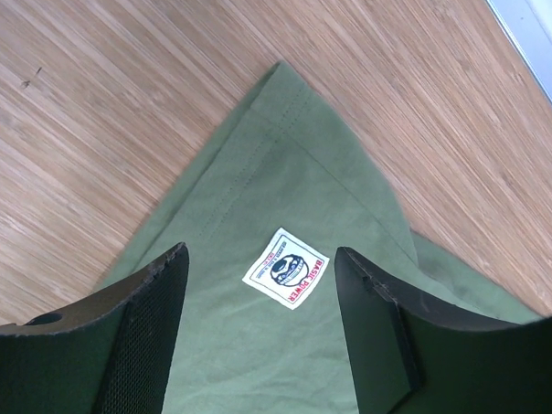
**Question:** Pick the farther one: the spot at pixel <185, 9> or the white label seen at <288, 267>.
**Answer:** the white label seen at <288, 267>

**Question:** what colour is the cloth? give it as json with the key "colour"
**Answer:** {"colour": "green"}

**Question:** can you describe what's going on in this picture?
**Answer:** a gripper with two dark fingers is held over a piece of green fabric with a small printed label on it. the fabric is lying on a wood-grain surface, and there's a pale bluish-white object poking in at the top right corner.

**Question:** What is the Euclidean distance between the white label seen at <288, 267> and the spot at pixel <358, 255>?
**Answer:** ~0.094 meters

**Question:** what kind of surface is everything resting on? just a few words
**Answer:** a light brown wood-grain surface

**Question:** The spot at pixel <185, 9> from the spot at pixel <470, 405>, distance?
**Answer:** ~0.187 meters

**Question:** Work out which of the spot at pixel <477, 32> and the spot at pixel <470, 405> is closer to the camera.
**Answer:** the spot at pixel <470, 405>

